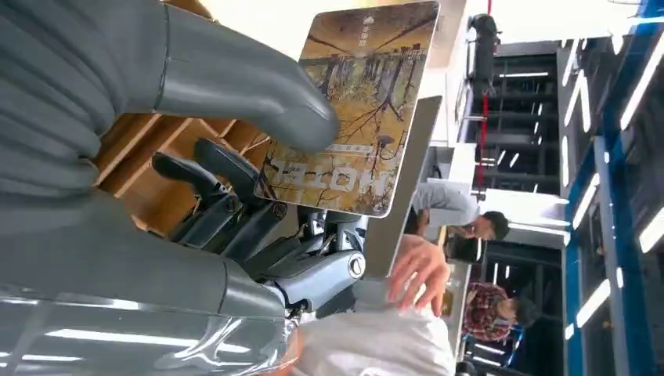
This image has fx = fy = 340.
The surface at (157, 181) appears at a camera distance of 32.3 centimeters.
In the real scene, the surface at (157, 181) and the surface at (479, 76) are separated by 80.4 centimeters, point to point.
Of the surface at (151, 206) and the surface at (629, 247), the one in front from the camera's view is the surface at (151, 206).
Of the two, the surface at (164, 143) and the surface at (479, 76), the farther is the surface at (479, 76).
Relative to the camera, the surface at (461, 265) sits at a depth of 286.4 centimeters.
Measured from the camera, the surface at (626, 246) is 338.0 centimeters away.
